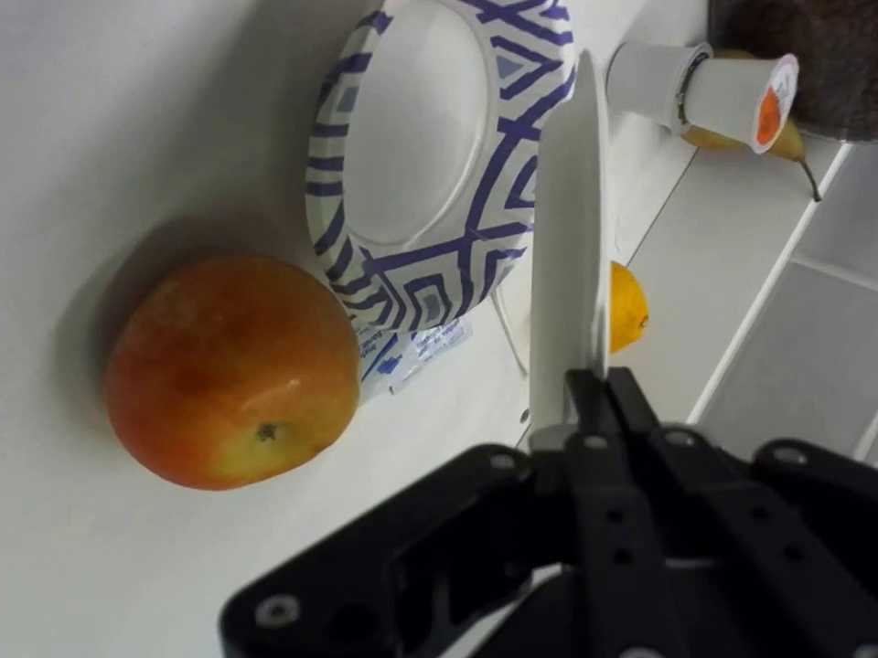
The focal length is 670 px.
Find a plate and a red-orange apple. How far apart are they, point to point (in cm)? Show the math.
Plate: at (512, 183), depth ≈ 34.0 cm
Red-orange apple: at (233, 375), depth ≈ 19.6 cm
Difference in the image plane ≈ 12.5 cm
Depth difference = 34.0 − 19.6 = 14.4 cm
Total distance = √(difference in the image plane² + depth difference²) = √(12.5² + 14.4²) = 19.1 cm
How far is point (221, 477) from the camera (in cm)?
20.8
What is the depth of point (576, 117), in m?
0.167
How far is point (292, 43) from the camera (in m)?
0.225
